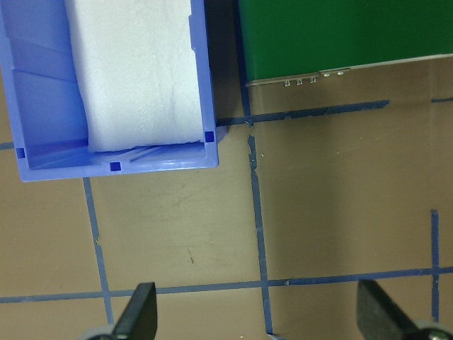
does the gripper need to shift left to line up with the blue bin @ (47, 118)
Yes.
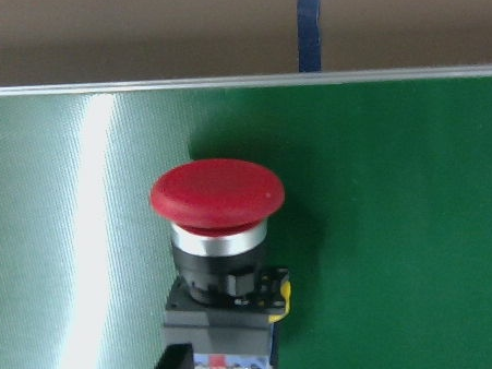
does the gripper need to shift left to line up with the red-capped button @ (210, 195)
Yes.
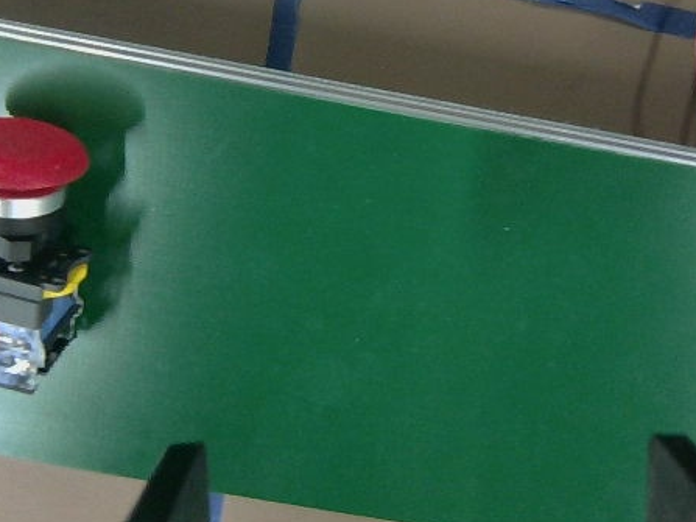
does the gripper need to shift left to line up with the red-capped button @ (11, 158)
Yes.
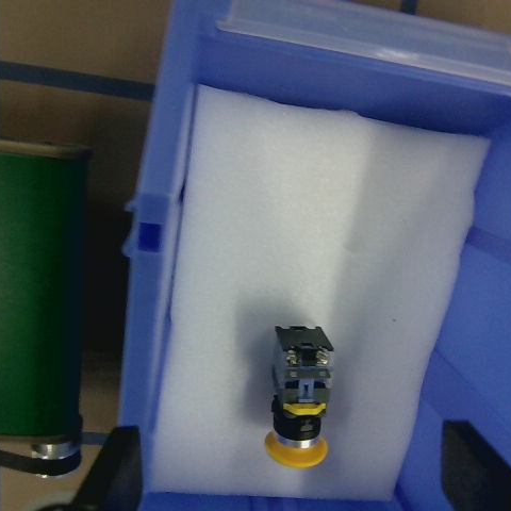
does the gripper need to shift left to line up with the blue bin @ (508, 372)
No.
